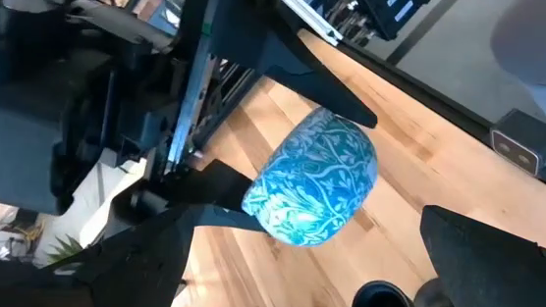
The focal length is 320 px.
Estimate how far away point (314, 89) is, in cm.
12.8
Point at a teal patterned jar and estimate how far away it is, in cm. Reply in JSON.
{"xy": [309, 189], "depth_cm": 11.5}
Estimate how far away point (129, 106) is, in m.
0.13
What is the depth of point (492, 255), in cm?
7.5
